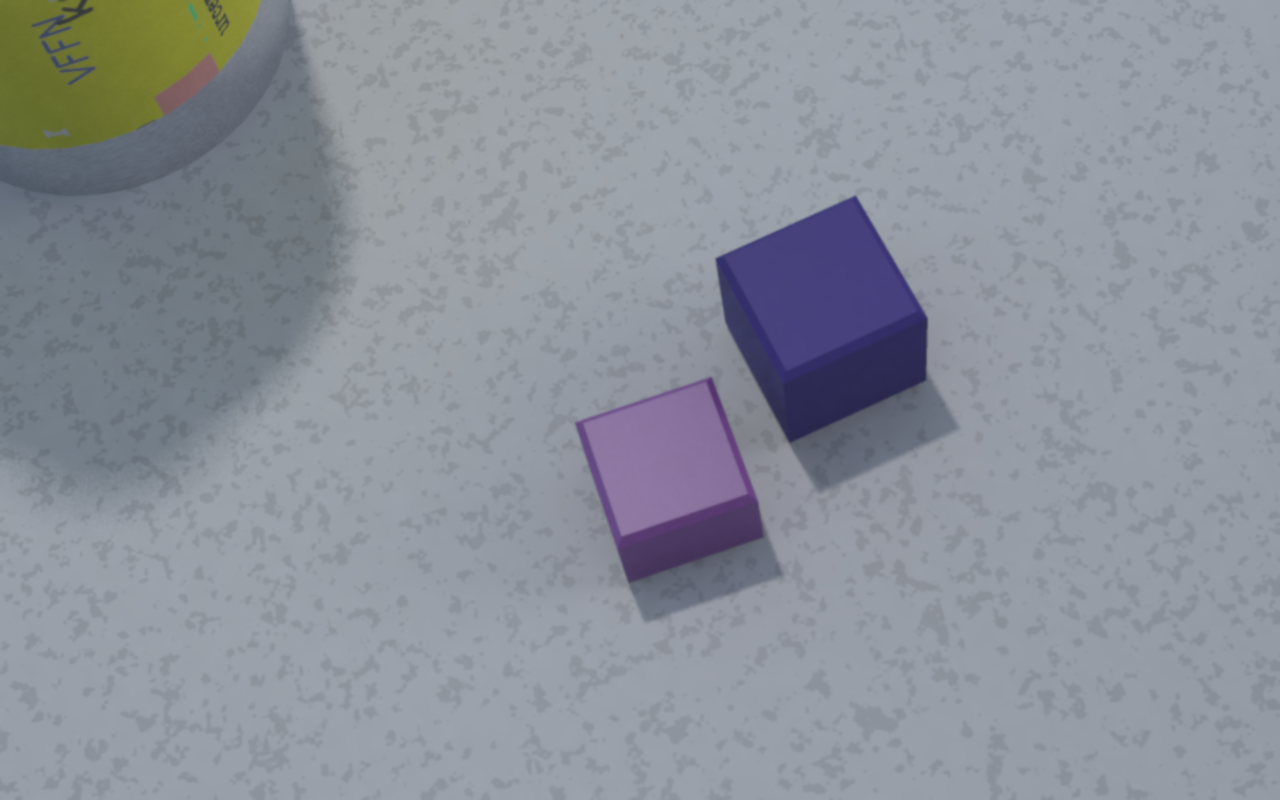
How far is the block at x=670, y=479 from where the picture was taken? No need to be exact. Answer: 31 cm
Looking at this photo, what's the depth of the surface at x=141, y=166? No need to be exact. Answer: 36 cm
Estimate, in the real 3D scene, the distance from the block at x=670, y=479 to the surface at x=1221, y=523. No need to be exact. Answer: 8 cm
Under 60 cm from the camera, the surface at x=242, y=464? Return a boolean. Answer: true
